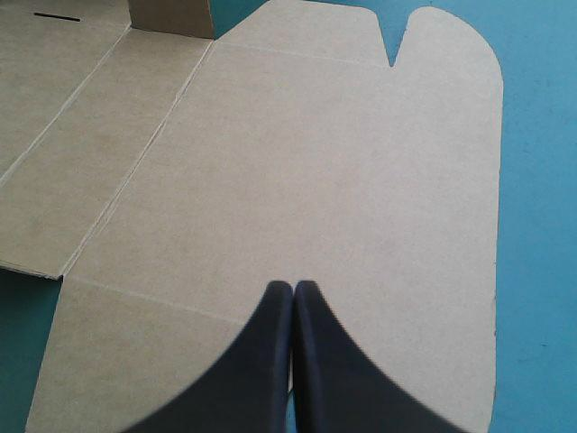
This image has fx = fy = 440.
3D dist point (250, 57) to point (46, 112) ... 7.5 inches
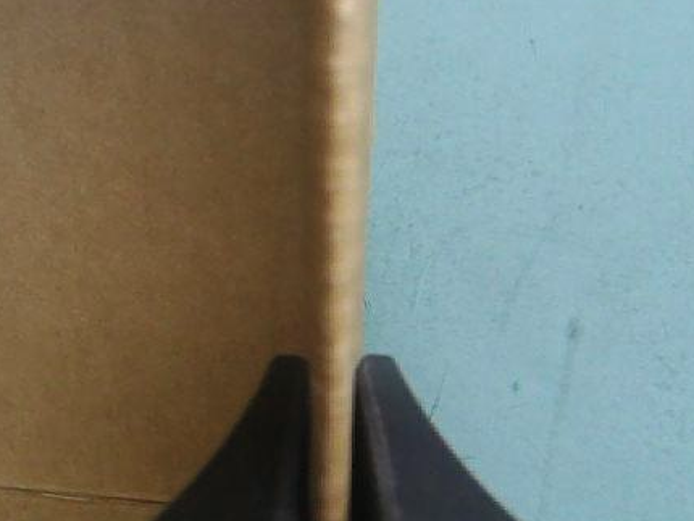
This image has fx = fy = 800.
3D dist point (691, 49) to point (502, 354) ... 7.4 inches
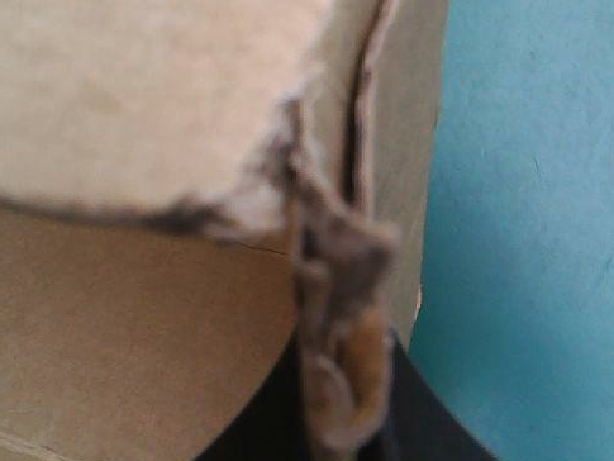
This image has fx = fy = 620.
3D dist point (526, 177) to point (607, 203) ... 1.4 inches
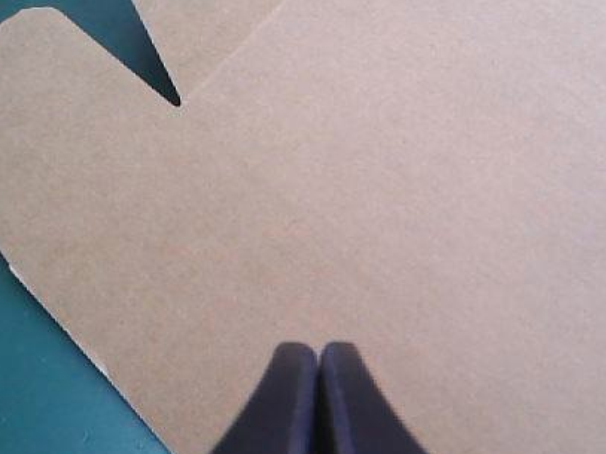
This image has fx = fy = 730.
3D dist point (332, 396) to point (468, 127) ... 8.5 inches
